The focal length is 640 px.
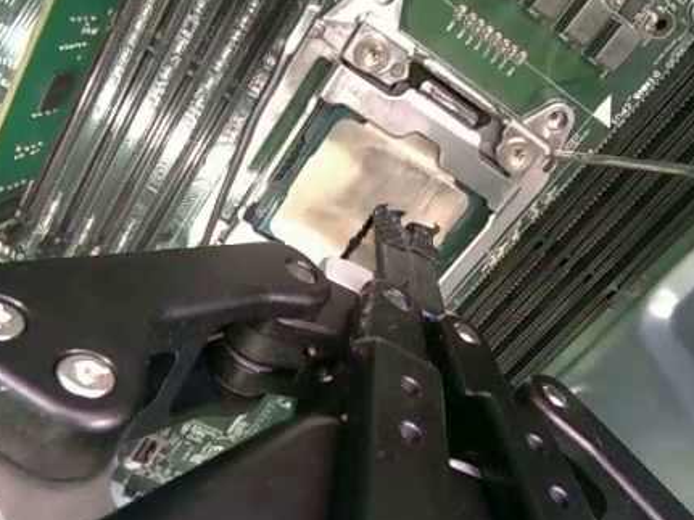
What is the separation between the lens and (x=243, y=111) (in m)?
0.164

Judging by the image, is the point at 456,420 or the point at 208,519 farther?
the point at 456,420

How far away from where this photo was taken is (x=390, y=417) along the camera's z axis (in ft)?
0.269

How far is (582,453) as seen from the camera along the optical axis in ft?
0.346

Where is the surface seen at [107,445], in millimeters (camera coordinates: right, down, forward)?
(-26, 20, 67)

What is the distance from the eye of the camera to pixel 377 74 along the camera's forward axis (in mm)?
160

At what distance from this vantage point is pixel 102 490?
0.068 meters

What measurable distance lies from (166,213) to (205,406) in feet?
0.286

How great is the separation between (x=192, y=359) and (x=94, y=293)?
0.021 metres

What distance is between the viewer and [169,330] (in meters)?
0.087

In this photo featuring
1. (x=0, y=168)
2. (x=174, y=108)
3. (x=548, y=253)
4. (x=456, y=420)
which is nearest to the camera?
(x=456, y=420)

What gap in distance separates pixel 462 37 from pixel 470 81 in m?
0.010

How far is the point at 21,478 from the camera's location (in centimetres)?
6.4

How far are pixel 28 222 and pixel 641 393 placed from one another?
0.179m

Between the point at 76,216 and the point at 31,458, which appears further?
the point at 76,216

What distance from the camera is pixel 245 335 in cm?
10.4

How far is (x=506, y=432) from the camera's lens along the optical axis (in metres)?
0.092

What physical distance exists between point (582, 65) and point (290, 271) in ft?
0.328

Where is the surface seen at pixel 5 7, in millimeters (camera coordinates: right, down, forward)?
(-80, -59, 151)

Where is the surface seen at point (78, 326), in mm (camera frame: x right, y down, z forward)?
(-32, 8, 75)

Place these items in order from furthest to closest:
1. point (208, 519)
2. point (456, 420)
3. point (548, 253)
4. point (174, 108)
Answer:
point (548, 253), point (174, 108), point (456, 420), point (208, 519)

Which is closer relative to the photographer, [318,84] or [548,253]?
[318,84]

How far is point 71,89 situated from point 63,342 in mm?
99
